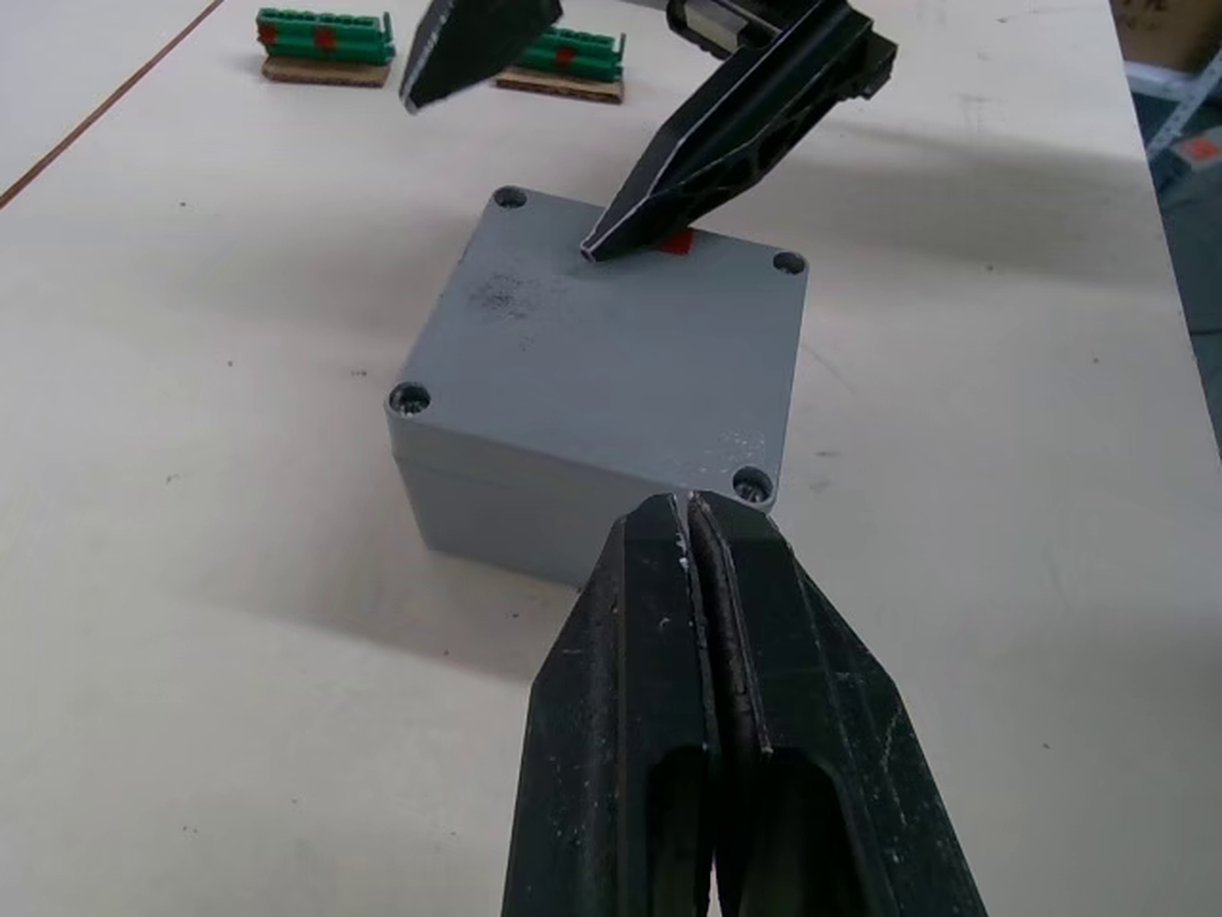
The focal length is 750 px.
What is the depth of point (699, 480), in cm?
13.3
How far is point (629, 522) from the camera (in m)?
0.081
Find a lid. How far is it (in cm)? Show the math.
Position in the image: (602, 352)
Edges: (439, 302), (790, 385)
Size in pixels = sqrt((790 - 439)**2 + (385 - 302)**2) = 361 px
Real size ~ 7.2 cm
Distance from the camera = focal length * real size / size in pixels = 750 * 7.2 / 361 = 15.0 cm
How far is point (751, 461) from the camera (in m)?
0.137
